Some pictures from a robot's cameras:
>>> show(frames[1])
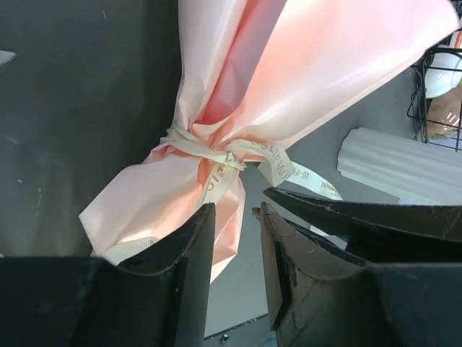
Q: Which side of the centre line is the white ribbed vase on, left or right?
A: Right
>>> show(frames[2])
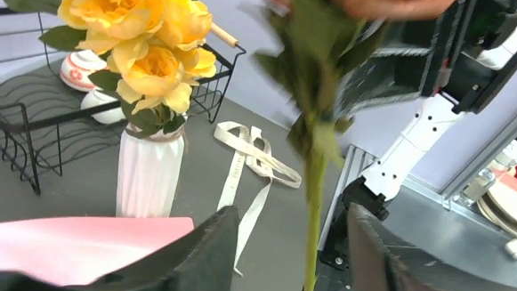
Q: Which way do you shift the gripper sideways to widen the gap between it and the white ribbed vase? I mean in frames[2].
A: Right
